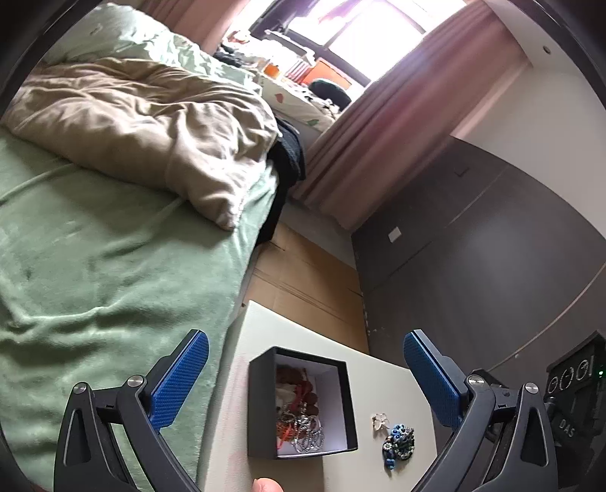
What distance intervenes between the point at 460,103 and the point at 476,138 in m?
0.279

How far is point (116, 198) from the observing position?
9.99 inches

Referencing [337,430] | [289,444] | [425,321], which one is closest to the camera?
[289,444]

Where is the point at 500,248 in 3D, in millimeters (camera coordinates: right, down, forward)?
(810, -63, 711)

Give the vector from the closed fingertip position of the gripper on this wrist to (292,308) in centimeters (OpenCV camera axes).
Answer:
(-5.5, 16.0, 86.9)

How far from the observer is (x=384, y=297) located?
1.220 metres

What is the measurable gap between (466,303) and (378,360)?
629 millimetres

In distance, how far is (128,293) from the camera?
0.202 metres

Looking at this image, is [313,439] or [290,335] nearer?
[313,439]

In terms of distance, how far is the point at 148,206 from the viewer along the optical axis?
28.3cm

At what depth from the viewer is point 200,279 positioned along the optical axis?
0.283m

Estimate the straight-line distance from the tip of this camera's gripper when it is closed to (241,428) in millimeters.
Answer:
164

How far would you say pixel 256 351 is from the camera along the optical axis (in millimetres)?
270

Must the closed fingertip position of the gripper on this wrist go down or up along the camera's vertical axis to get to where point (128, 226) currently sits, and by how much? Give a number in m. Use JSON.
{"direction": "up", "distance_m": 0.084}

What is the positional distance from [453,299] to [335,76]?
2.169 metres

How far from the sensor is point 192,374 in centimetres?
8.7

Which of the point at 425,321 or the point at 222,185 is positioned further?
the point at 425,321

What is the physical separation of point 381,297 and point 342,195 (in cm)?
80.0

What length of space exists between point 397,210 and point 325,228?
0.544m

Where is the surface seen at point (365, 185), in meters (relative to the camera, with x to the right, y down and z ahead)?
(0.430, -0.556, 1.558)

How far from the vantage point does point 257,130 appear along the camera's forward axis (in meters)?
0.576

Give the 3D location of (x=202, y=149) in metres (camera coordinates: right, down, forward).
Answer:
(-0.189, -0.211, 0.365)

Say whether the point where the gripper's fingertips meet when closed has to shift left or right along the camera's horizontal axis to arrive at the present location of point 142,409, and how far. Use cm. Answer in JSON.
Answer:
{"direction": "left", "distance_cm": 5.1}

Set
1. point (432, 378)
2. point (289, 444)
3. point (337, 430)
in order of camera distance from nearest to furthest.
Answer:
point (432, 378), point (289, 444), point (337, 430)

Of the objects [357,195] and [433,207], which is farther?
[357,195]

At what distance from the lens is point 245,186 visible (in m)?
0.459

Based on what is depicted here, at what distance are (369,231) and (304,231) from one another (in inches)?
20.38
